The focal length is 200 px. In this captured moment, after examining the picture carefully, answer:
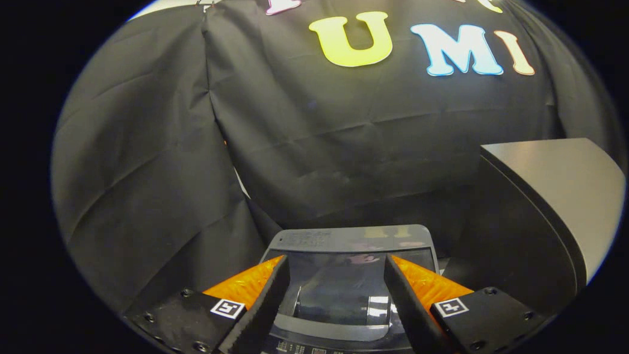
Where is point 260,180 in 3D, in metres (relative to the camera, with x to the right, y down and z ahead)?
(-0.238, 0.018, 0.841)

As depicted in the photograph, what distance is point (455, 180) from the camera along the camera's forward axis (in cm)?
71.4

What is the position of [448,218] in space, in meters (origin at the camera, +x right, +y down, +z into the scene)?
(0.663, 0.240, 0.802)

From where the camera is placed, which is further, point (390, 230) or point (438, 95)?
point (438, 95)

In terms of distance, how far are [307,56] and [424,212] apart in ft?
3.100

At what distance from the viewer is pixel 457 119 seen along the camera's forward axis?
60.8 centimetres

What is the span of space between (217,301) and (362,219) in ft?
2.933

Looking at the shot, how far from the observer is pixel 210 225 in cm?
68.3

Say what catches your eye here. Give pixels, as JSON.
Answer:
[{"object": "grey cabinet", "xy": [551, 198]}, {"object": "washing machine", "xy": [345, 308]}]

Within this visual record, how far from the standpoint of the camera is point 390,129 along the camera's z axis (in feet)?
2.333

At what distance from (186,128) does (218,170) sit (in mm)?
235

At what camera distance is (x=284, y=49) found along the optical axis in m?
0.630

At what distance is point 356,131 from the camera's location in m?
0.744

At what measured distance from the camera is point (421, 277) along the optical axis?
92 millimetres

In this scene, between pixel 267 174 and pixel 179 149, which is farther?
pixel 267 174

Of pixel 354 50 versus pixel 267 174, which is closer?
pixel 354 50

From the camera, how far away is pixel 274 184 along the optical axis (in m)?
0.850

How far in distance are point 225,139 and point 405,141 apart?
0.730m
